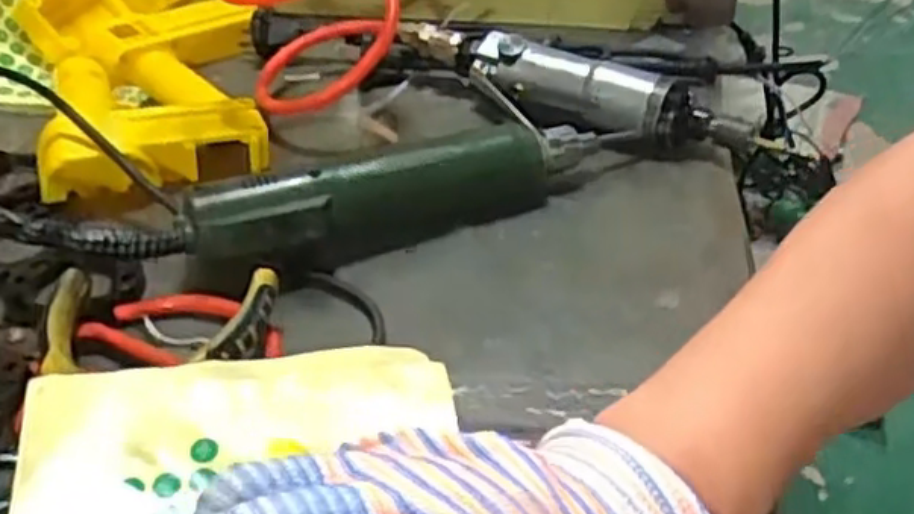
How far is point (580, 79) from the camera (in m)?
0.554
